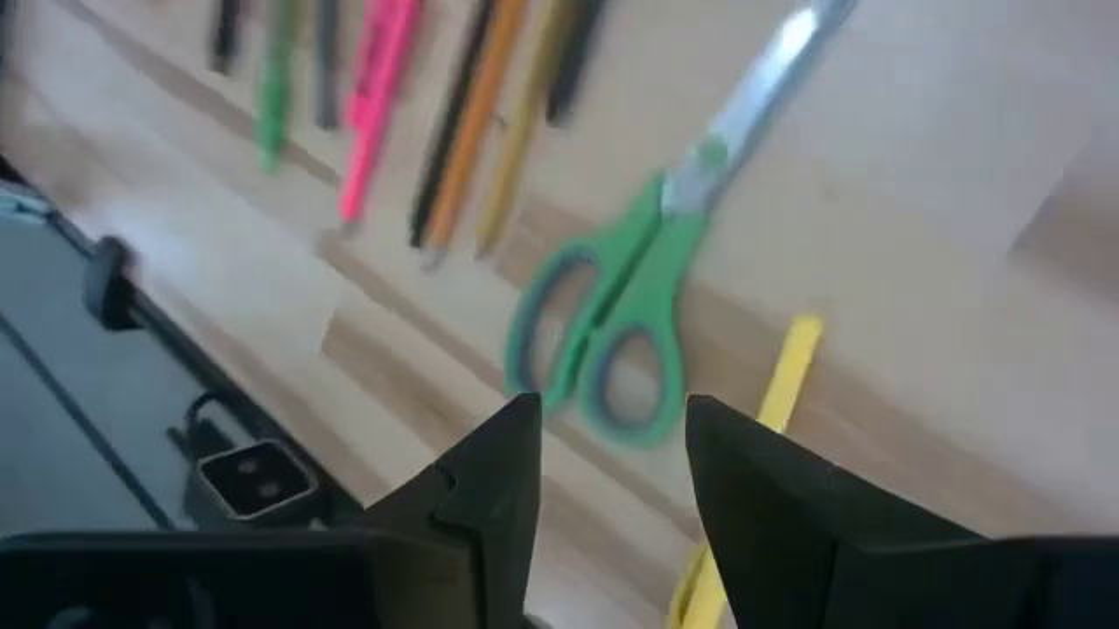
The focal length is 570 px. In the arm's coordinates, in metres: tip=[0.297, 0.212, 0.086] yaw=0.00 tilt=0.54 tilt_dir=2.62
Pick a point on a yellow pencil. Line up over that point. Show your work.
Yellow pencil: at (495, 193)
Where the gripper would land: (726, 343)
Gap right in the image ≈ -0.096 m
Gap up in the image ≈ 0.057 m
Image right, in the arm's axes = (cos(yaw), sin(yaw)) = (cos(0.00), sin(0.00)) = (1.000, 0.000)
Image up, in the arm's axes = (-sin(yaw), cos(yaw)) = (0.000, 1.000)
Move = gap right × image right + gap up × image up = -0.096 × (1.000, 0.000) + 0.057 × (0.000, 1.000) = (-0.096, 0.057) m
New position = tip + move = (0.297, 0.212) + (-0.096, 0.057) = (0.201, 0.269) m
Distance to move = √((-0.096)² + 0.057²) = 0.112 m
Lined up already (within 0.02 m)? 0.112 ≥ 0.02, so no
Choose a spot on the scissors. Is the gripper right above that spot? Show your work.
Scissors: at (639, 254)
Where the gripper would land: (726, 343)
Gap right in the image ≈ -0.031 m
Gap up in the image ≈ 0.031 m
Image right, in the arm's axes = (cos(yaw), sin(yaw)) = (cos(0.00), sin(0.00)) = (1.000, 0.000)
Image up, in the arm's axes = (-sin(yaw), cos(yaw)) = (0.000, 1.000)
Move = gap right × image right + gap up × image up = -0.031 × (1.000, 0.000) + 0.031 × (0.000, 1.000) = (-0.031, 0.031) m
New position = tip + move = (0.297, 0.212) + (-0.031, 0.031) = (0.266, 0.243) m
Distance to move = √((-0.031)² + 0.031²) = 0.044 m
Lined up (within 0.02 m)? 0.044 ≥ 0.02, so no
